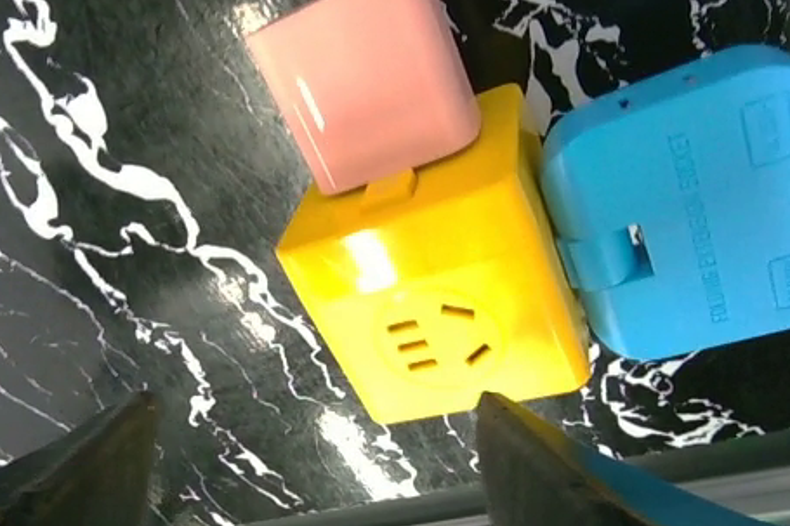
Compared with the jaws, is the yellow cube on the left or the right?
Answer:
right
